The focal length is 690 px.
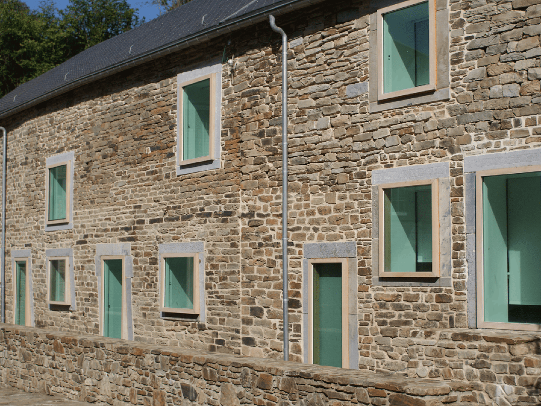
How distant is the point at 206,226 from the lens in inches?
451

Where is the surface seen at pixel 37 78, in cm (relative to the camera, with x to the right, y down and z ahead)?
(-660, -351, 1951)

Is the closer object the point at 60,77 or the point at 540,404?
the point at 540,404

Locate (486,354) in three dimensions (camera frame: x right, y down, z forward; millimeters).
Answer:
(2242, 1571, 7206)

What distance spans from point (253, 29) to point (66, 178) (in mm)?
6272

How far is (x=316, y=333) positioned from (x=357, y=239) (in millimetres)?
1542

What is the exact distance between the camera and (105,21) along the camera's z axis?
32.0 m

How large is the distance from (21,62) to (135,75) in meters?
19.0

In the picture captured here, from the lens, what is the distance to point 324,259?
955cm

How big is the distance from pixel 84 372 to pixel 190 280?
89.2 inches

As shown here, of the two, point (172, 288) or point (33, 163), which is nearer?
point (172, 288)

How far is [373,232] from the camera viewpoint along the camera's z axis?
901cm

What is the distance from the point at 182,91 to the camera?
12110mm

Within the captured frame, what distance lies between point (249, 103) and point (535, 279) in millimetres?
5119

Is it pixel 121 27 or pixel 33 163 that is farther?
pixel 121 27

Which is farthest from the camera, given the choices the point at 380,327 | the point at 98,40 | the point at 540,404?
the point at 98,40

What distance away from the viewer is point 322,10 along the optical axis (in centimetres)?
979

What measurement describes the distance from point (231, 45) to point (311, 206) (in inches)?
127

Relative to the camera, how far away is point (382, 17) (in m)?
9.11

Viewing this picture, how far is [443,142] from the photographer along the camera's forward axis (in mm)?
8388

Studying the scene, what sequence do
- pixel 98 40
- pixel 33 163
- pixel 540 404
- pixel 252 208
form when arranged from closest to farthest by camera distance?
pixel 540 404 < pixel 252 208 < pixel 33 163 < pixel 98 40

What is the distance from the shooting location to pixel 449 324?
26.7ft

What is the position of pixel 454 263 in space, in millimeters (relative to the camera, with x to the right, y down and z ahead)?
(2173, 714, 8186)
